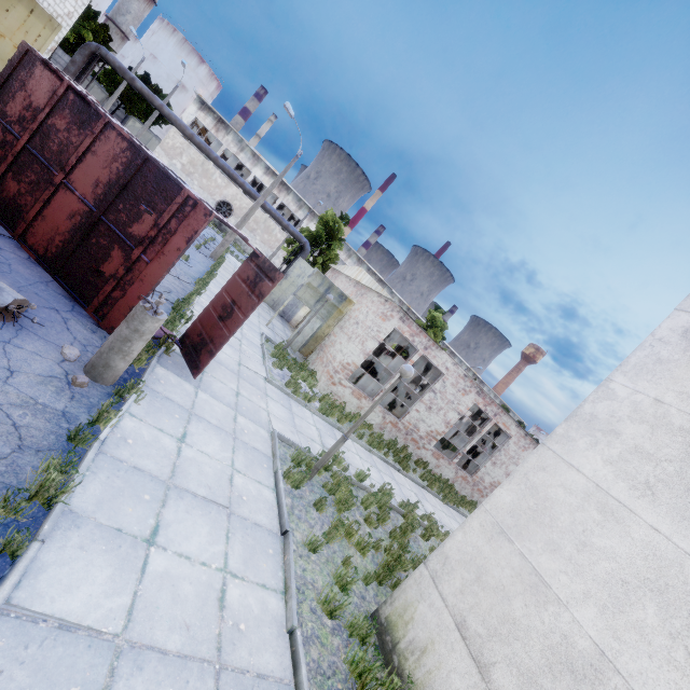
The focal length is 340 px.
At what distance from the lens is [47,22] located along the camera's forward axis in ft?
45.3

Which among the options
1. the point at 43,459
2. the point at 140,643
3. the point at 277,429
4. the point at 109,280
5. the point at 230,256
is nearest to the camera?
the point at 140,643

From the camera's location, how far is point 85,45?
65.6 feet

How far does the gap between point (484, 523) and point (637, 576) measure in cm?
184

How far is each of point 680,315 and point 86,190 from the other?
1039cm

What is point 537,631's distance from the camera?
13.2 feet

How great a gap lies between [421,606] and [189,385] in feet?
19.2

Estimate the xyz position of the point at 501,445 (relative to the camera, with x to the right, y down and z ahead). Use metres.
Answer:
(8.69, 5.58, 19.11)

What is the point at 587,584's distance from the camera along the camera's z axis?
13.0ft

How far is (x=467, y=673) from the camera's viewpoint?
14.0 ft

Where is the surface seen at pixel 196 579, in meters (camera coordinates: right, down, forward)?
(-1.71, 2.71, 3.99)

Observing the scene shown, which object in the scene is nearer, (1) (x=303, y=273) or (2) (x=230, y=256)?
(1) (x=303, y=273)

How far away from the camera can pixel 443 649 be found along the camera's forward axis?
4.61 metres

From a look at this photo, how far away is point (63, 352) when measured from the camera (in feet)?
17.5

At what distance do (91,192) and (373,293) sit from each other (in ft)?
39.5

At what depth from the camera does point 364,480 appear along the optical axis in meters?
9.57

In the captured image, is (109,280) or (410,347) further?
(410,347)

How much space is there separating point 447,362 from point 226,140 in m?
38.4

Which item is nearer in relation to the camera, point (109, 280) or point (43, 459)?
point (43, 459)

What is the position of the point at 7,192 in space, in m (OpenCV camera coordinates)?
(-6.85, -3.09, 6.99)

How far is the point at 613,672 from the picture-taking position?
3430mm

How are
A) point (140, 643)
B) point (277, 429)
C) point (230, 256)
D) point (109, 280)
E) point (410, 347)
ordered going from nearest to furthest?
point (140, 643)
point (109, 280)
point (277, 429)
point (410, 347)
point (230, 256)

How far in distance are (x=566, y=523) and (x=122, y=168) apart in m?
9.41
